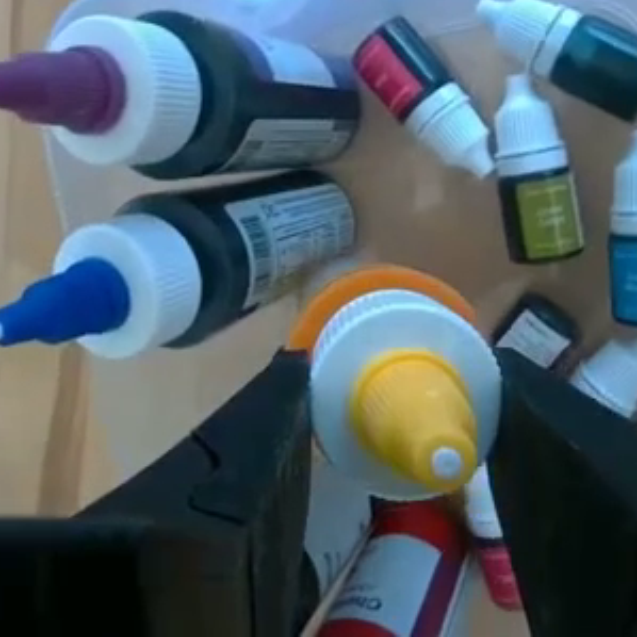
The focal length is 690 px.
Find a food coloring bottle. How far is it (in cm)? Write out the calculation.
Position in the image: (182, 96)
Opposite edges: (164, 11), (164, 177)
Size in the image = 177 − 11 = 166 px
Actual size ≈ 3.3 cm
Distance = focal length × actual size ÷ size in the image = 690 × 3.3 ÷ 166 = 13.7 cm
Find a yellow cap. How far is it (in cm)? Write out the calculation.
Position in the image: (414, 420)
Opposite edges: (360, 375), (477, 453)
Size in the image = √((477 − 360)² + (453 − 375)²) = 141 px
Actual size ≈ 1.8 cm
Distance = focal length × actual size ÷ size in the image = 690 × 1.8 ÷ 141 = 8.8 cm
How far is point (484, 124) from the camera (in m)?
0.184
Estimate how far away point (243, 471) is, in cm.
6.7
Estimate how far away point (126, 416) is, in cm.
27.0
